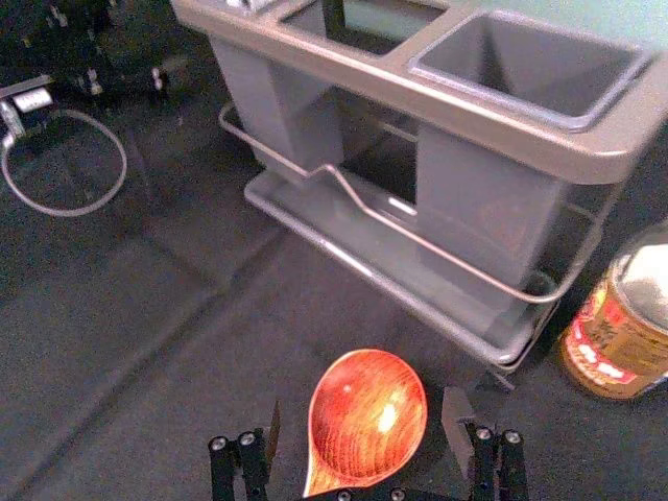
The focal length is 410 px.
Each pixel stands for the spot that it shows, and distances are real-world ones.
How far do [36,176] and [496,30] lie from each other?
1.447 ft

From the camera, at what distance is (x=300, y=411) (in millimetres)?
249

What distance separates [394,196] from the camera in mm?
310

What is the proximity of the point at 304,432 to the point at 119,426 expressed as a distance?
12.0cm

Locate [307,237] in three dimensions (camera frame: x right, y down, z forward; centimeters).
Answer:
(-1.9, -1.0, 29.8)

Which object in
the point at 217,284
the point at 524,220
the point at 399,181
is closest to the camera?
the point at 524,220

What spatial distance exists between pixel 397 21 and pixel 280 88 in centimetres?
7.1

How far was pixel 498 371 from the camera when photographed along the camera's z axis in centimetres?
24.0

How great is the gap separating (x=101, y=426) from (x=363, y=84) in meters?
0.258

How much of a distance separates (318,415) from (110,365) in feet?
0.522

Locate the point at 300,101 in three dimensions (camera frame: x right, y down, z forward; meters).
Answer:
(-0.019, -0.087, 0.239)

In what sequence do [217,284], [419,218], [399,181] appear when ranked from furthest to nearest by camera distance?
[399,181] → [217,284] → [419,218]

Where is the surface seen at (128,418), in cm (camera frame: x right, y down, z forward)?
(-13.1, 10.7, 26.1)

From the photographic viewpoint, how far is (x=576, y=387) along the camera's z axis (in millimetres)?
227

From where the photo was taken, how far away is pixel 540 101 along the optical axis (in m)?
0.167

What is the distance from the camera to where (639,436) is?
0.703 ft

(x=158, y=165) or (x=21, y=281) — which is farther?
(x=158, y=165)

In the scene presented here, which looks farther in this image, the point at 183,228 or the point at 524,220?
the point at 183,228

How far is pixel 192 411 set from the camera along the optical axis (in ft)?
0.845

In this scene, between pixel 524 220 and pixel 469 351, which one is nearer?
pixel 524 220

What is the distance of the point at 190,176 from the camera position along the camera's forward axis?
374 mm

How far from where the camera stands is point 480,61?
0.171m

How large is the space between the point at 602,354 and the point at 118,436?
27.6 centimetres
